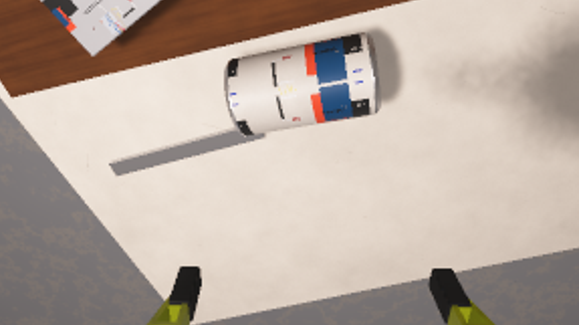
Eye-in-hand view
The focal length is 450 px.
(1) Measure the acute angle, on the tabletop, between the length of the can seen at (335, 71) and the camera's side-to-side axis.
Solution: about 12 deg
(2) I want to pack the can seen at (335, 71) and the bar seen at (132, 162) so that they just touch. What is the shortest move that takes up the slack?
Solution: about 15 millimetres
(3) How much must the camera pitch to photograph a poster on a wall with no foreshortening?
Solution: about 57 deg
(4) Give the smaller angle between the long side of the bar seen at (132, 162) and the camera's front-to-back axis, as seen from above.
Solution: about 68 deg
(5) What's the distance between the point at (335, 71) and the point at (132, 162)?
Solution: about 245 millimetres
